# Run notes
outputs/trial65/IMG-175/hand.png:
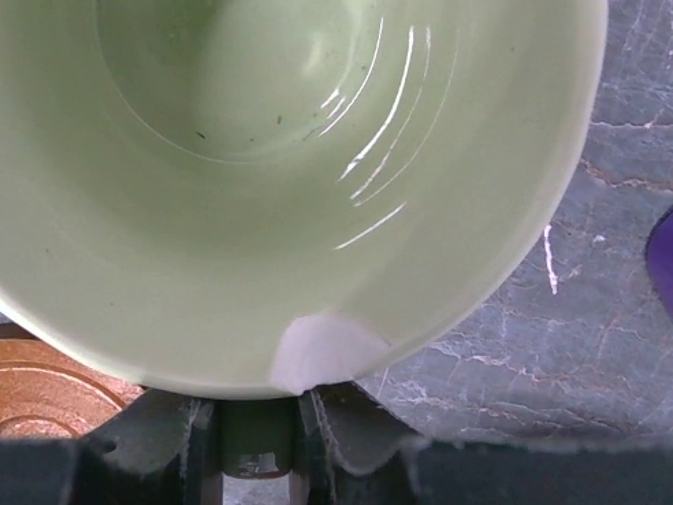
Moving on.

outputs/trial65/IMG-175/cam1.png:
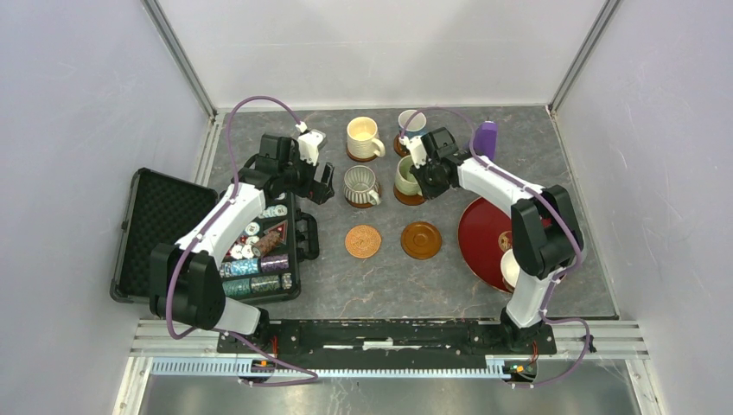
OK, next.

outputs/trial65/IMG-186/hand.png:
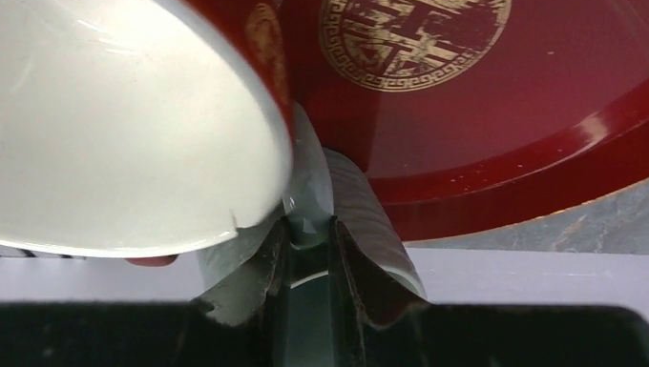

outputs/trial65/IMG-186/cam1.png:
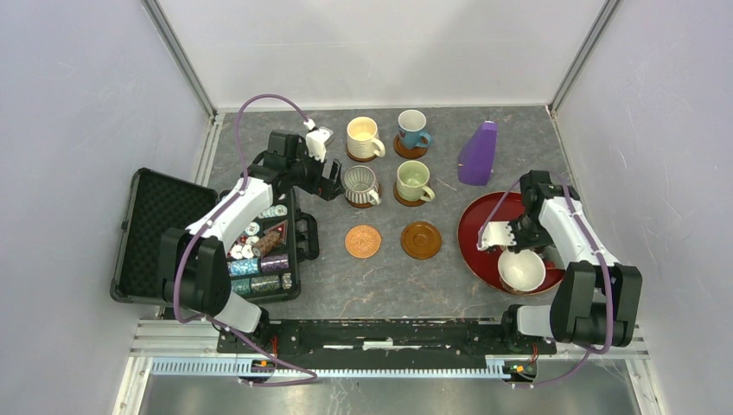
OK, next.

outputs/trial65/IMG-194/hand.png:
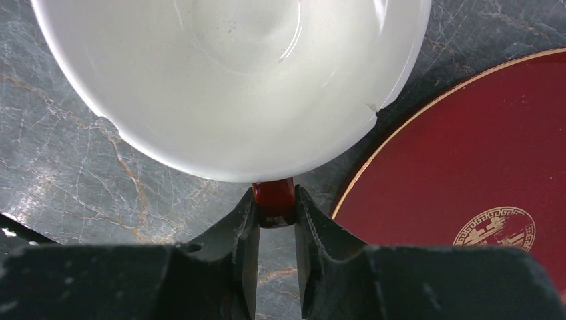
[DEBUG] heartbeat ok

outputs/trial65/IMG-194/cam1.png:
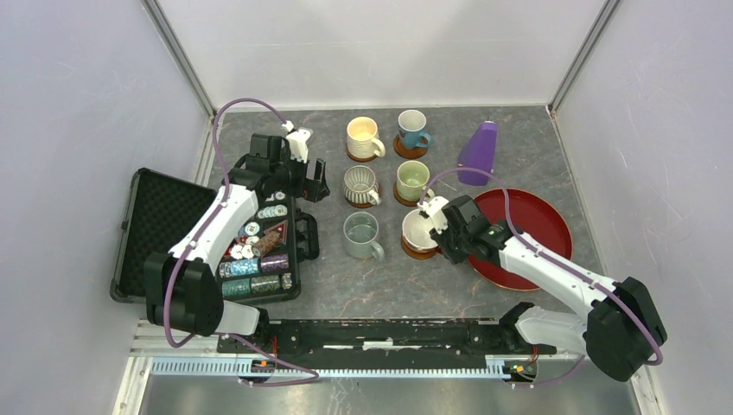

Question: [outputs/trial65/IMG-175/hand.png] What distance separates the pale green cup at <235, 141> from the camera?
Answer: 15.7 centimeters.

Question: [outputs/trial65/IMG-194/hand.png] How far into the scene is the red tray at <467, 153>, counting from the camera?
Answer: 20.3 centimeters.

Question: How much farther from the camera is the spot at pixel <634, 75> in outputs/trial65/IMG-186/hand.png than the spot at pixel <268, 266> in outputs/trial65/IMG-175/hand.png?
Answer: 7.2 centimeters.

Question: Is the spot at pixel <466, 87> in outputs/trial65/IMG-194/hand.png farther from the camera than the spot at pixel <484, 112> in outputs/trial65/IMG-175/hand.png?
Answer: Yes.

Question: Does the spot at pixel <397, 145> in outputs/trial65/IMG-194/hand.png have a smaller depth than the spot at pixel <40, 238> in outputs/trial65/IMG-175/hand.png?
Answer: No.

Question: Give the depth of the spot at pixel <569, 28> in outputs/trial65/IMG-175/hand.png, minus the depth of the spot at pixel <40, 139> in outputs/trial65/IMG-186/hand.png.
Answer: -3.6 centimeters.

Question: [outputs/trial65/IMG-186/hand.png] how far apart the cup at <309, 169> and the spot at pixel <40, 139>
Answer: 8.2 centimeters.

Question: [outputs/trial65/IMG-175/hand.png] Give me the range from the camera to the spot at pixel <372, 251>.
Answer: 11.1 centimeters.

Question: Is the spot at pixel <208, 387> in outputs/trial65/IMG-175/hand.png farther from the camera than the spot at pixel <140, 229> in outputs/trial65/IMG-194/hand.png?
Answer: No.

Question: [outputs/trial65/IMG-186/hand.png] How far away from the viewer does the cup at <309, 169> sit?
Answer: 12.8 centimeters.

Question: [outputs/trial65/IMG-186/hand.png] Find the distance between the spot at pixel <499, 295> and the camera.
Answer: 37.4 centimeters.

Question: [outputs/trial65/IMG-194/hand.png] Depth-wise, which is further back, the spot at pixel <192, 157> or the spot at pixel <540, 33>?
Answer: The spot at pixel <540, 33>.

